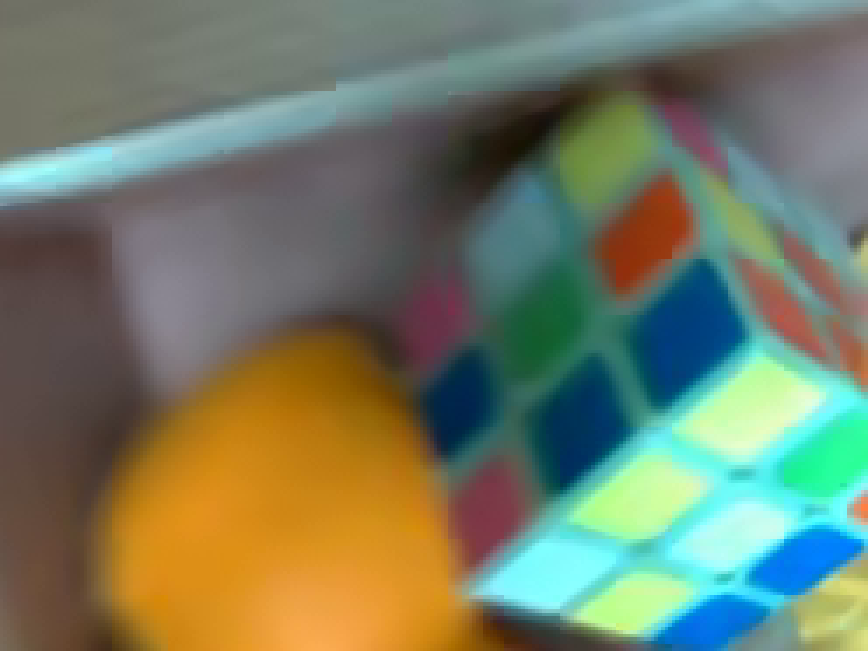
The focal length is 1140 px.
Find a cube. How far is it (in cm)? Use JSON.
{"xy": [680, 407], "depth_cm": 13.6}
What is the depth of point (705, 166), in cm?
15.6
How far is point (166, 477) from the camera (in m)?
0.175
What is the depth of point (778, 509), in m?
0.158
